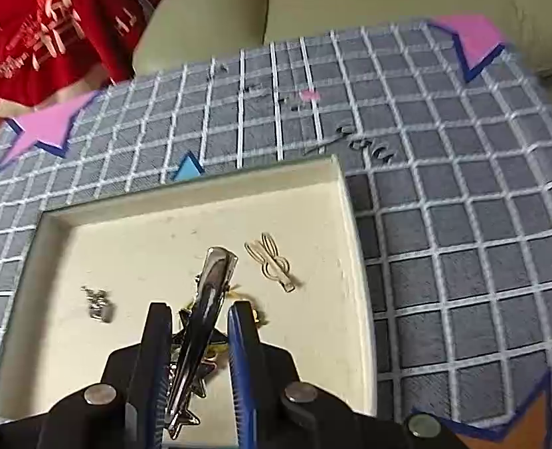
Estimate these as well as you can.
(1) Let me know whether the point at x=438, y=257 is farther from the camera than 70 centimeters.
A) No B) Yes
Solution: A
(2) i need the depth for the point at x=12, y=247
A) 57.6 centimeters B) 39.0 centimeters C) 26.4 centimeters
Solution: B
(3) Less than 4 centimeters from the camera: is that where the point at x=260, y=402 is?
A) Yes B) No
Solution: B
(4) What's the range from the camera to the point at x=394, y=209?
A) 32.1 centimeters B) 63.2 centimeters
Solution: A
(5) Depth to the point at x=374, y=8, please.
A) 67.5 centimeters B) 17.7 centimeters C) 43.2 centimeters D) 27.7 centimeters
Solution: A
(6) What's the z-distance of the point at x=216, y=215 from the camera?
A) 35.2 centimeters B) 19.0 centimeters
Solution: A
